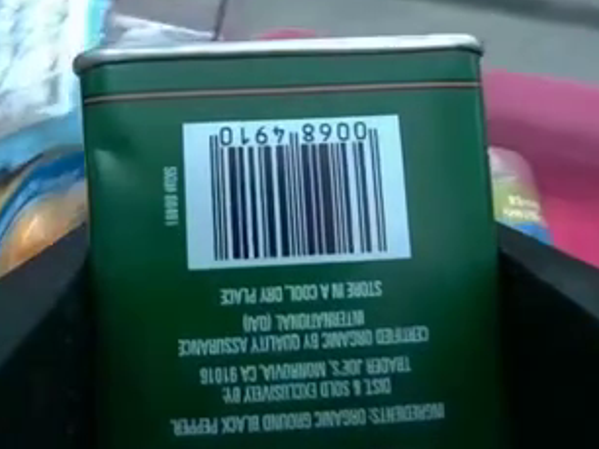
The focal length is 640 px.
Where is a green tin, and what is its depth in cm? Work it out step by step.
Pixel: (290, 208)
Opposite edges: (95, 280), (494, 263)
Size in the image = sqrt((494 - 95)^2 + (280 - 263)^2) = 399 px
True size: about 5.1 cm
Depth = focal length * true size / size in the image = 640 * 5.1 / 399 = 8.2 cm
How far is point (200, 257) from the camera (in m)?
0.081
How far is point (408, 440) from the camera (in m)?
0.079
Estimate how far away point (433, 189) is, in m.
0.083
